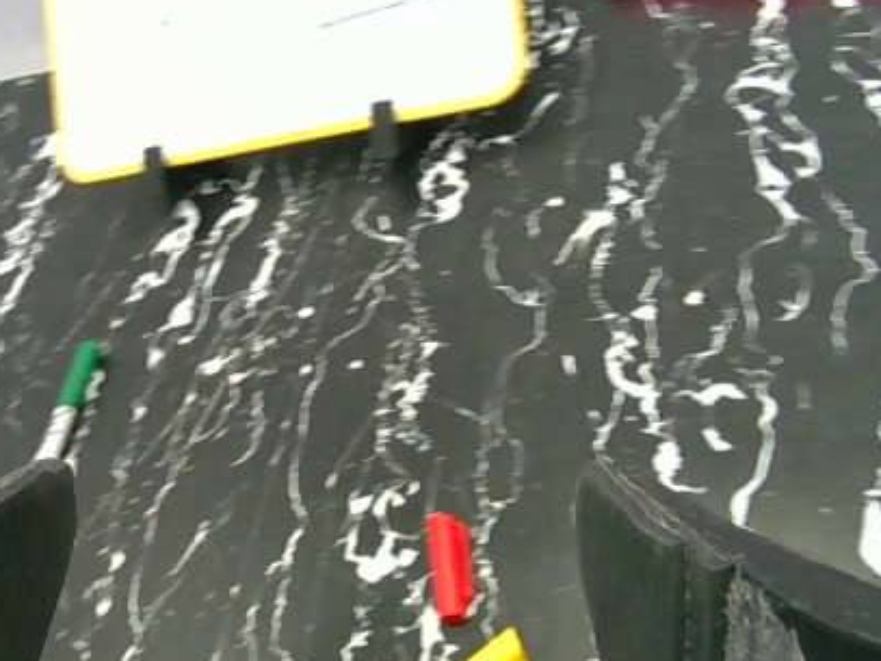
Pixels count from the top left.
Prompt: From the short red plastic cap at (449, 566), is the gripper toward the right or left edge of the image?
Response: left

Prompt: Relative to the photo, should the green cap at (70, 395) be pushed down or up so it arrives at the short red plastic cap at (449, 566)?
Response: down

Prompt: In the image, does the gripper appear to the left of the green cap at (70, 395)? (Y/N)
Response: N

